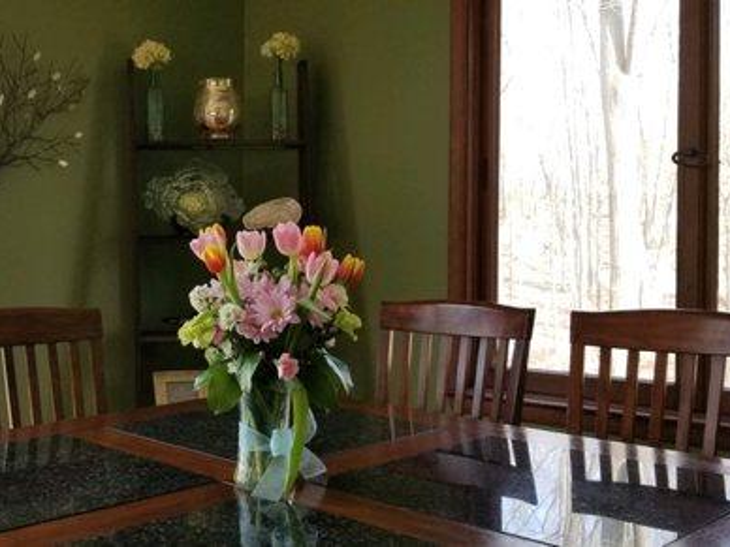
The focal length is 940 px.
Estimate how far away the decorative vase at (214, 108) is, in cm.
316.4
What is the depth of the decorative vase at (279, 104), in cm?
321.5
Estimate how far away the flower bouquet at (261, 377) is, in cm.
128.5
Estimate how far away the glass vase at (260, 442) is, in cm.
131.0
